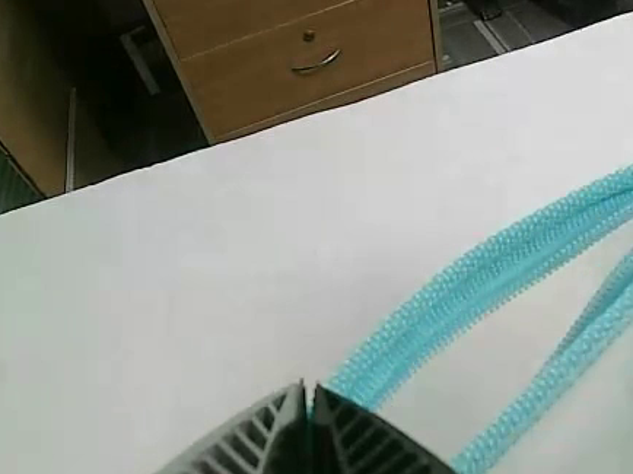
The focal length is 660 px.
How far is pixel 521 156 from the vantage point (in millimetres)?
542

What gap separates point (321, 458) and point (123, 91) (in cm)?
276.6

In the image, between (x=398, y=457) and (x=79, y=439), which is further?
(x=79, y=439)

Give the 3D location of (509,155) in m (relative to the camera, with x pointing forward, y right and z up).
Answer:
(0.547, 0.161, 0.068)

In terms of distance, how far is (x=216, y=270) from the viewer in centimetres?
54.6

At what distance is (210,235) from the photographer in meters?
0.58

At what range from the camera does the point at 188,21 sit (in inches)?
61.30

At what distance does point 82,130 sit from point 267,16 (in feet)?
2.76

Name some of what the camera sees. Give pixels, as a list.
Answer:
- pouch [578, 400]

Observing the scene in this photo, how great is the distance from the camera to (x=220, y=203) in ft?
1.98

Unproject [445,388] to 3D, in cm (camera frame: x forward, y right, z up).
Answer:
(41.6, 8.3, -9.7)

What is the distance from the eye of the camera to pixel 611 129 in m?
0.54

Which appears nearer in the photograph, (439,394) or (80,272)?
(439,394)

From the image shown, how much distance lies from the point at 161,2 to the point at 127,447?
1268 mm

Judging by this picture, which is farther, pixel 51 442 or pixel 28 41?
pixel 28 41

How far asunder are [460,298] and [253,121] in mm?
1688

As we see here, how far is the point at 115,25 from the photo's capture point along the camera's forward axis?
254.5 centimetres

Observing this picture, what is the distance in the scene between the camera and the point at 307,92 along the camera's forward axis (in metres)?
1.76
